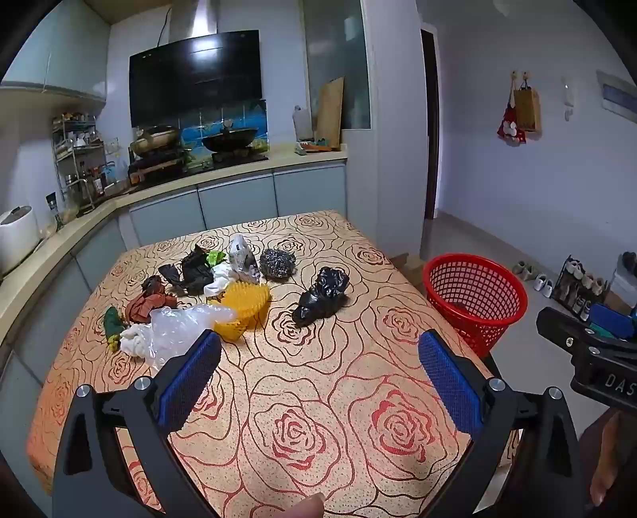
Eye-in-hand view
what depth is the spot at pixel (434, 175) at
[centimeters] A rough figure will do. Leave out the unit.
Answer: 215
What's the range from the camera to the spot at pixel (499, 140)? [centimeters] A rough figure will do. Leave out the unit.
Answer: 139
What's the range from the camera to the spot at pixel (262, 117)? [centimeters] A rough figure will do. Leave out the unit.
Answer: 138
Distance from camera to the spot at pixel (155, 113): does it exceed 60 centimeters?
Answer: Yes
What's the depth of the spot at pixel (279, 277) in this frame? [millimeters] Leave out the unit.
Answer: 386
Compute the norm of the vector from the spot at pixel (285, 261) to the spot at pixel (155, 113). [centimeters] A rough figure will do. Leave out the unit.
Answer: 143
